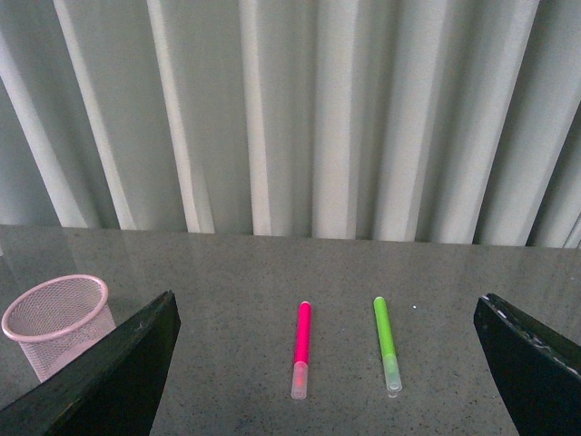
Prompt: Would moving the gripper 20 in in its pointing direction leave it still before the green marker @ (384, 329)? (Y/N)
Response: N.

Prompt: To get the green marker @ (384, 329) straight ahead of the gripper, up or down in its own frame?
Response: It's down.

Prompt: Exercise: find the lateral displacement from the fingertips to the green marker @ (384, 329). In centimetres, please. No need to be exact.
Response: It comes to 10 cm right.

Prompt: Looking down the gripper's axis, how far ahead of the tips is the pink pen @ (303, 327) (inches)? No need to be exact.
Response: Roughly 10 in ahead of the tips.

